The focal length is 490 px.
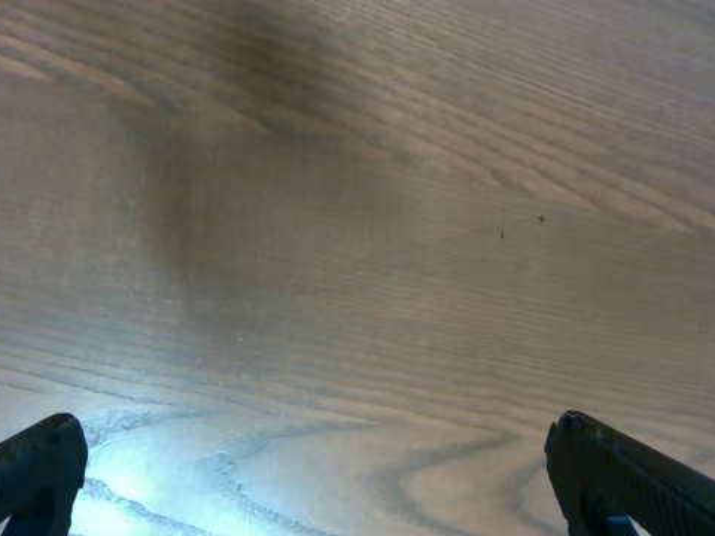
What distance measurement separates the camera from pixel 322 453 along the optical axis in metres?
0.310

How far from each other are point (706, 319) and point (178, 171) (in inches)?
17.37

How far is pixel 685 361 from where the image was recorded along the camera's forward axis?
16.49 inches

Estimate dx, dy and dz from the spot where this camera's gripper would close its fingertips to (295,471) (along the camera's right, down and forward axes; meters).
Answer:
(-0.031, 0.095, 0.208)

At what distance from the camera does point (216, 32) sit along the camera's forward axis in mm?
308

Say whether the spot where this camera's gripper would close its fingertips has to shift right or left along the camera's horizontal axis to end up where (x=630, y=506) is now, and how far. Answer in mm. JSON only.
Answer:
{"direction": "right", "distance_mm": 50}

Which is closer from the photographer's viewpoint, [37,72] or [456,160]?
[37,72]

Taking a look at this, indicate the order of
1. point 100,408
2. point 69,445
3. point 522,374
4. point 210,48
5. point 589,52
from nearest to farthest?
1. point 69,445
2. point 100,408
3. point 210,48
4. point 522,374
5. point 589,52

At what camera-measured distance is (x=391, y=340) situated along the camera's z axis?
33.1 centimetres

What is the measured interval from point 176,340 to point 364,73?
220mm

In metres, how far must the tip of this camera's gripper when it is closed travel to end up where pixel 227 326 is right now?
0.213

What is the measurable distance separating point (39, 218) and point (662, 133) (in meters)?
0.480

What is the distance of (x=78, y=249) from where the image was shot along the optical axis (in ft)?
0.884

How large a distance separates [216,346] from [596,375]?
289 millimetres

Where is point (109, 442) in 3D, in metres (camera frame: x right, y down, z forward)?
(-0.143, 0.101, 0.267)

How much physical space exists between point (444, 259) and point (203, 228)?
16.8 centimetres

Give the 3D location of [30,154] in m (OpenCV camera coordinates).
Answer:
(-0.190, -0.066, 0.264)

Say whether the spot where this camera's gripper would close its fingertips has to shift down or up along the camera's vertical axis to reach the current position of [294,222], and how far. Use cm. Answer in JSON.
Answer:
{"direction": "up", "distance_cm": 6.3}

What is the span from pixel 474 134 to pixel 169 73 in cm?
21.8

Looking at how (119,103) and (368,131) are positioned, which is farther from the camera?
(368,131)

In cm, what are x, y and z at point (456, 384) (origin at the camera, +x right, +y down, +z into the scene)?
(6.9, 8.2, 34.6)

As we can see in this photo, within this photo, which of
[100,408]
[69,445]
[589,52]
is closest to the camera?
[69,445]

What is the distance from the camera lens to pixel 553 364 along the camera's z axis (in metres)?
0.375

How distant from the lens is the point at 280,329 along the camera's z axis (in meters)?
0.306

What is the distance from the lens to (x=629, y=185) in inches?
16.30

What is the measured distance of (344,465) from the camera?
314 mm

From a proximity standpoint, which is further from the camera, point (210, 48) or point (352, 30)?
point (352, 30)
